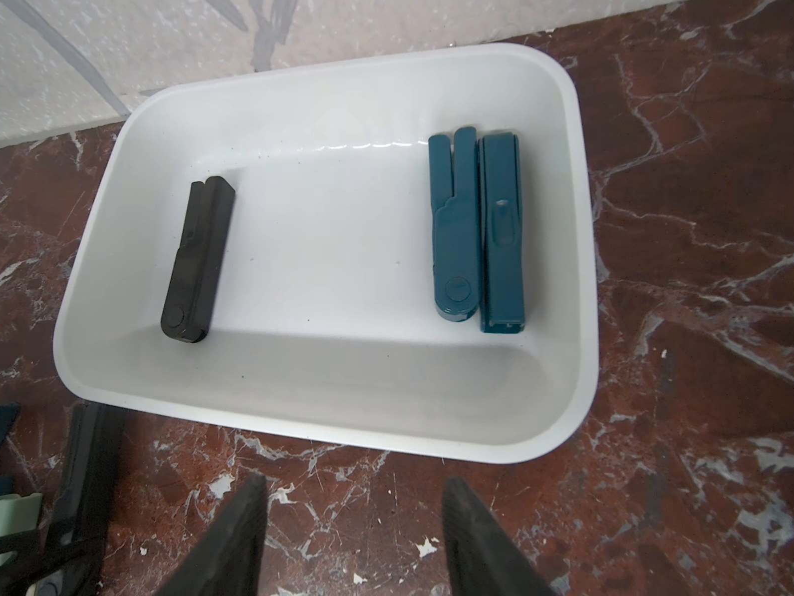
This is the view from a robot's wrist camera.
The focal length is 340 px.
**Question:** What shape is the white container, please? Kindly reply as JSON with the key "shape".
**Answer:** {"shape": "rounded rectangle"}

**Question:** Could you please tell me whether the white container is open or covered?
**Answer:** The white container is open, with no lid on it.

**Question:** the storage box at 581,230 how wide
**Answer:** 251 mm

**Question:** How far off is the storage box at 581,230 from whoever took this picture?
**Answer:** 182 mm

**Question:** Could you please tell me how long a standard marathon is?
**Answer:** A standard marathon is 42.195 kilometres long.

**Question:** What's the span of the storage box at 581,230 along its longest direction?
**Answer:** 357 mm

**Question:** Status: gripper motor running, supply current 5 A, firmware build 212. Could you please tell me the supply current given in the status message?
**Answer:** The supply current is 5 A.

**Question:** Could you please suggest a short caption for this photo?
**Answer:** Gripper above a tabletop scene

